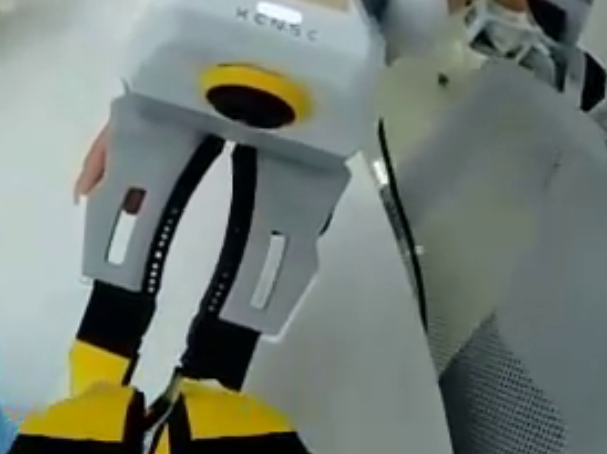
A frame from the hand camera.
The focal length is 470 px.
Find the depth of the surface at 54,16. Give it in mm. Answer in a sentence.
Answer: The camera is separated from the surface at 54,16 by 598 millimetres.
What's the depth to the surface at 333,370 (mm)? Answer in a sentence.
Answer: The camera sees the surface at 333,370 at a depth of 276 millimetres.
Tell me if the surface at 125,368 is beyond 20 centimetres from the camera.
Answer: no
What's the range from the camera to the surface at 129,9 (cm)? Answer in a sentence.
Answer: The distance between the lens and the surface at 129,9 is 66.4 centimetres.
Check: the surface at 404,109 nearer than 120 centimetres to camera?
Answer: no
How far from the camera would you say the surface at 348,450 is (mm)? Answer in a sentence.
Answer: Relative to the camera, the surface at 348,450 sits at a depth of 240 millimetres.
